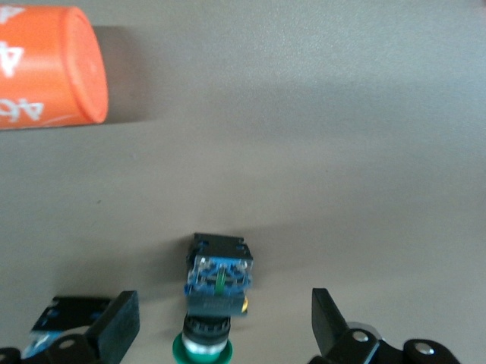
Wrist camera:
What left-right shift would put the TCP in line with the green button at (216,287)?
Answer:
It comes to 0.6 centimetres to the left.
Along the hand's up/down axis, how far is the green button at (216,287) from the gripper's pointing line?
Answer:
It's 0.4 centimetres up.
